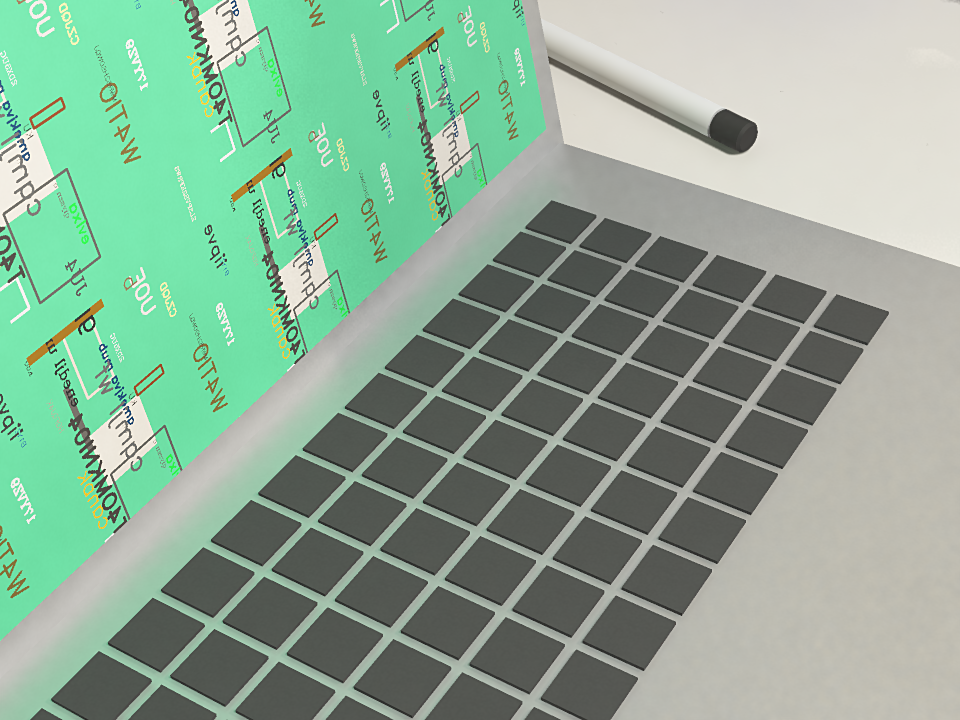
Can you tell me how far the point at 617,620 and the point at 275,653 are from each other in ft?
0.262

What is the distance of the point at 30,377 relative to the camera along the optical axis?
1.213 feet

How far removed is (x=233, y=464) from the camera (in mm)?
430

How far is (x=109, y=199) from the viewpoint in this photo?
38.0 cm

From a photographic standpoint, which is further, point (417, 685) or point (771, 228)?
point (771, 228)

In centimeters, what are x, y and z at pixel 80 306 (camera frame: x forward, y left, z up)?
(37.9, 9.2, 1.2)

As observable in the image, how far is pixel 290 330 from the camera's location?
443mm

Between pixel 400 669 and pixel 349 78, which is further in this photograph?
pixel 349 78

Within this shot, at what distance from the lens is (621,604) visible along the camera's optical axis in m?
0.389

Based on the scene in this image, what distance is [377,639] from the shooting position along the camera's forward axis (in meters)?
0.383

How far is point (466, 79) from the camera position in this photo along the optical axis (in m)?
0.490

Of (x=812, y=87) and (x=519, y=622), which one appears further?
(x=812, y=87)

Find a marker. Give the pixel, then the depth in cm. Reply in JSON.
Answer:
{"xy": [650, 89], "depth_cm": 57.0}

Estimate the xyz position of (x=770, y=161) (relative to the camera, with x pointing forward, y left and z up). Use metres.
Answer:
(0.551, -0.097, 0.066)

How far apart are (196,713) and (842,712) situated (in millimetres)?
144

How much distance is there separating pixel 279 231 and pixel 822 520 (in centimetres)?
15.8

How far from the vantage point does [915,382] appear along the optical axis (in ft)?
1.465

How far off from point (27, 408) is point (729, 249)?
8.67 inches
